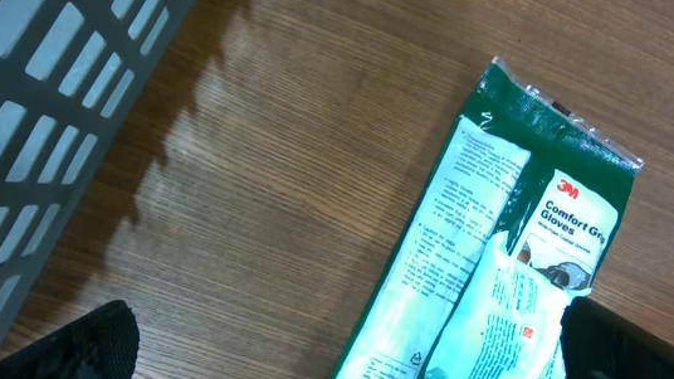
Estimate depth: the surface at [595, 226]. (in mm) 266 mm
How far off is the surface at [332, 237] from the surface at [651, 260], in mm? 232 mm
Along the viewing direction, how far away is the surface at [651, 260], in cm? 28.6 cm
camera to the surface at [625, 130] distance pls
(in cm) 29.1 cm
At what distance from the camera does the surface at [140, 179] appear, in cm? 25.2 cm
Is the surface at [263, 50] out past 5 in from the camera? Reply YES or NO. YES
